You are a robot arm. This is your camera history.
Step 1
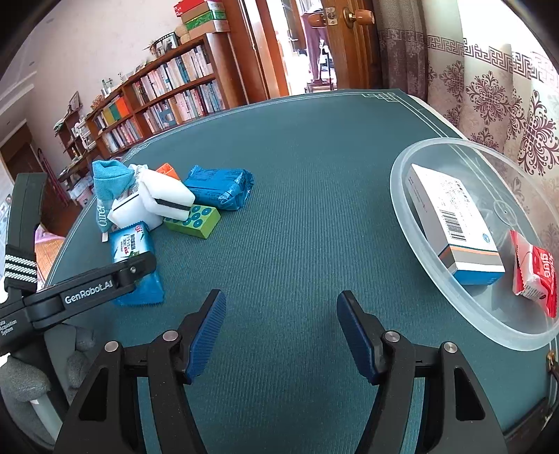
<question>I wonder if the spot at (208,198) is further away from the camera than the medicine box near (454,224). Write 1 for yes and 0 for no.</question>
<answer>1</answer>
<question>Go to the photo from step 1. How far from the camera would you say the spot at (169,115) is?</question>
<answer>1192mm.</answer>
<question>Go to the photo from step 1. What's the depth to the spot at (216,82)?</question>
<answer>982mm.</answer>
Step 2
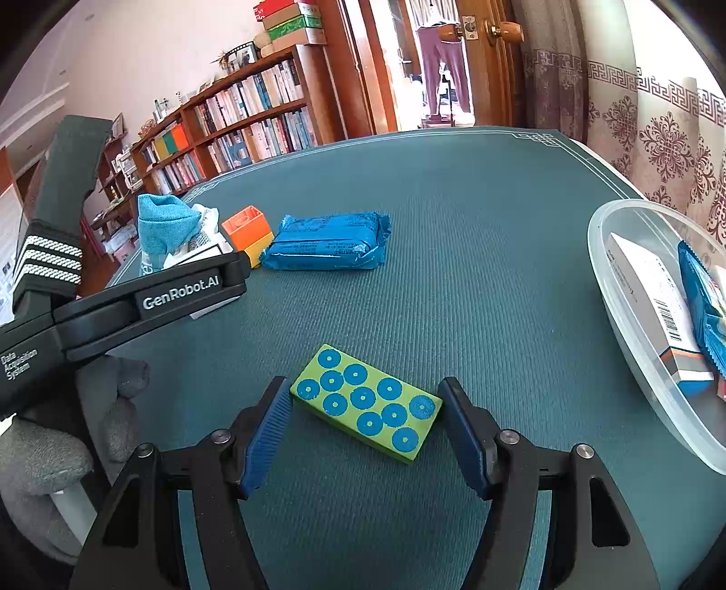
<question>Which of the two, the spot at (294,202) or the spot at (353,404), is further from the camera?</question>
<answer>The spot at (294,202).</answer>
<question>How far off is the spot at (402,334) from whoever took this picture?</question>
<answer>152mm.</answer>
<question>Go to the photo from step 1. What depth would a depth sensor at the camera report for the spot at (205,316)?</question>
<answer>89mm.</answer>
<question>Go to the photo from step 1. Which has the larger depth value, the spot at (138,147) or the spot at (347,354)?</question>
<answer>The spot at (138,147).</answer>
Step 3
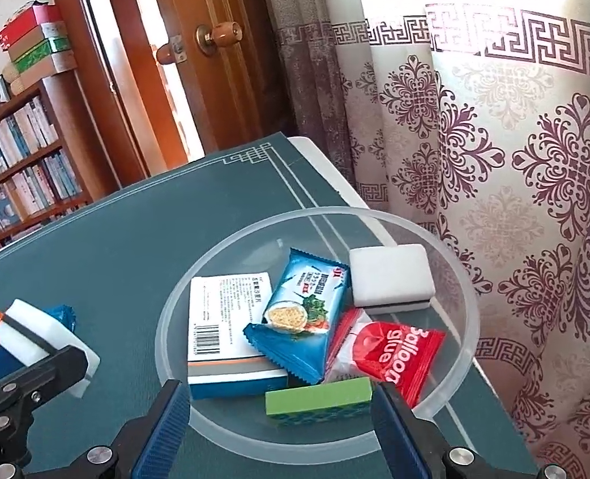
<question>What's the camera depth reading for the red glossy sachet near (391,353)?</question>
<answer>190mm.</answer>
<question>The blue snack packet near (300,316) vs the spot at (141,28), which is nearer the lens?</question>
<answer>The blue snack packet near (300,316).</answer>
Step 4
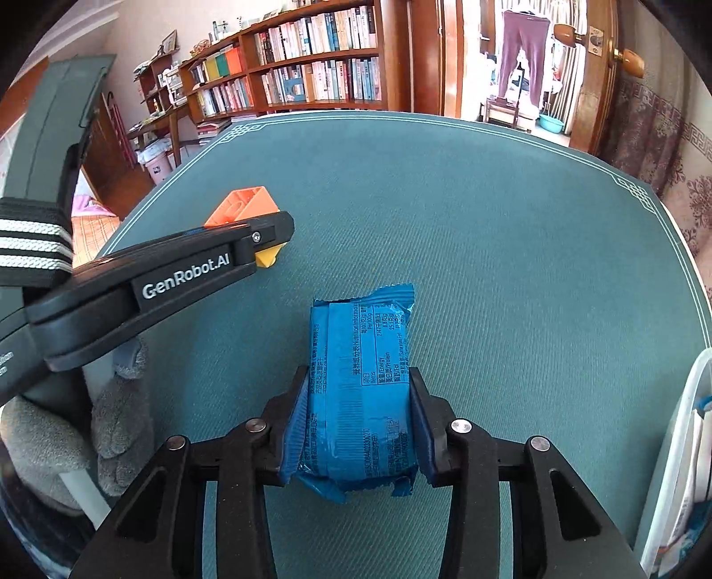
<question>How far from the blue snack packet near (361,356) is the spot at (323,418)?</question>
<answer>30mm.</answer>
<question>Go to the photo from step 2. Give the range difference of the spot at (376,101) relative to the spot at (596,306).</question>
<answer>1004mm.</answer>
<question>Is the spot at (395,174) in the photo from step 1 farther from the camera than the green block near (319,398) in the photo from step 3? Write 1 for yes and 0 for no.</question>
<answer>0</answer>
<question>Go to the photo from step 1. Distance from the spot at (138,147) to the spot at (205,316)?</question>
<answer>637mm.</answer>
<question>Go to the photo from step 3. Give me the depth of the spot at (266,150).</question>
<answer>568mm.</answer>
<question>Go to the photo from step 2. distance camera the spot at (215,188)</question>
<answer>451mm.</answer>
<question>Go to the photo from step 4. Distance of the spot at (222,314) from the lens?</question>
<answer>167mm.</answer>
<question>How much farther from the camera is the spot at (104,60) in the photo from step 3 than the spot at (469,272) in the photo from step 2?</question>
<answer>976mm.</answer>
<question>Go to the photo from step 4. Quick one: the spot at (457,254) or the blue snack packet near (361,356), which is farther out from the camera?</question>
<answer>The spot at (457,254).</answer>
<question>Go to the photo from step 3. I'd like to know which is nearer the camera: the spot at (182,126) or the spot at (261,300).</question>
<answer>The spot at (261,300).</answer>
